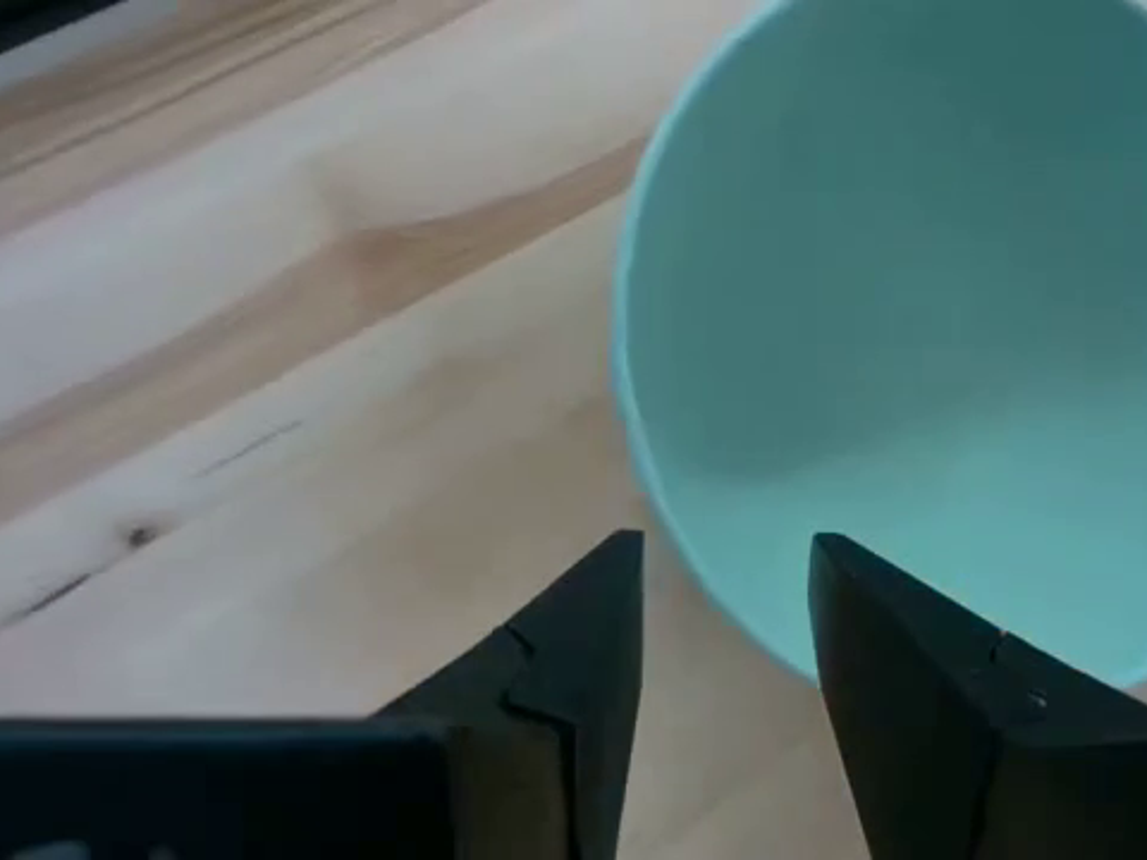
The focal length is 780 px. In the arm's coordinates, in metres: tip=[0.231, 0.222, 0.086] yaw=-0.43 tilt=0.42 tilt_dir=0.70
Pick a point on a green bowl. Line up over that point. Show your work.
Green bowl: pixel (968, 326)
Spot straight below the gripper: (639, 520)
Offset right in the image ≈ 0.090 m
Offset up in the image ≈ 0.052 m
Image right, in the arm's axes = (cos(yaw), sin(yaw)) = (cos(-0.43), sin(-0.43)) = (0.909, -0.417)
Image up, in the arm's axes = (-sin(yaw), cos(yaw)) = (0.417, 0.909)
Move = offset right · image right + offset up · image up = 0.090 · (0.909, -0.417) + 0.052 · (0.417, 0.909) = (0.103, 0.010) m
New position = tip + move = (0.231, 0.222) + (0.103, 0.010) = (0.334, 0.232) m
Distance to move = √(0.103² + 0.010²) = 0.103 m
Lined up before moving (within 0.02 m)? 0.103 ≥ 0.02, so no
